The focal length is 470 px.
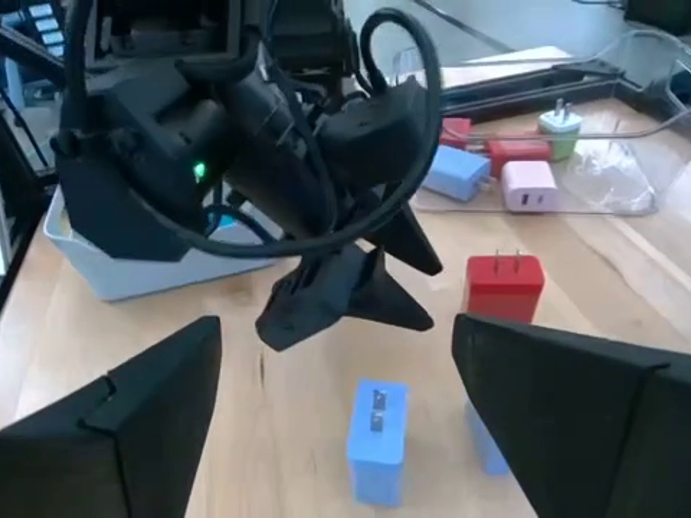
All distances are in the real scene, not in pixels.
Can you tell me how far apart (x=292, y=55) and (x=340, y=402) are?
34.1 cm

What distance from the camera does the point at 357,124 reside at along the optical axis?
242 mm

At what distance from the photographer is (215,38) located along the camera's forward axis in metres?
0.201

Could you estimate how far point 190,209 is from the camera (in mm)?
182

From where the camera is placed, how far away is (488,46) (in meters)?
3.045

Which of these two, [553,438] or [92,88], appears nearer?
[553,438]

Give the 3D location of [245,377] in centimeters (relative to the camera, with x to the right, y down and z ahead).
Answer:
(-7.3, 8.6, 33.5)

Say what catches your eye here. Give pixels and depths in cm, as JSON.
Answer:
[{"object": "red block", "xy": [503, 285], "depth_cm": 31.6}, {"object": "blue block", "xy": [377, 422], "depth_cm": 24.5}]

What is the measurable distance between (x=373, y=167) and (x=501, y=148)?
0.277 meters

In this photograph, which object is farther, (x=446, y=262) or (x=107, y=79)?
(x=446, y=262)

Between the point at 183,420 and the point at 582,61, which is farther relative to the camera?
the point at 582,61

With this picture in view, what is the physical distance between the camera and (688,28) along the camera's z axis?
2922 mm

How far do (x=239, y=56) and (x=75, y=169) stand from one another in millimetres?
84

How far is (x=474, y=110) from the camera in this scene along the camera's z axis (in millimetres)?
585

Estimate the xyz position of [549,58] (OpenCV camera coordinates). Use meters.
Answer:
(0.301, -0.299, 0.722)

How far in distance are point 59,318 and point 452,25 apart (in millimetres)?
3623

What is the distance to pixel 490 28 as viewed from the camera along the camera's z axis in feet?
10.913

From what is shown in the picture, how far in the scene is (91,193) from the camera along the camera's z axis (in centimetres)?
18.2
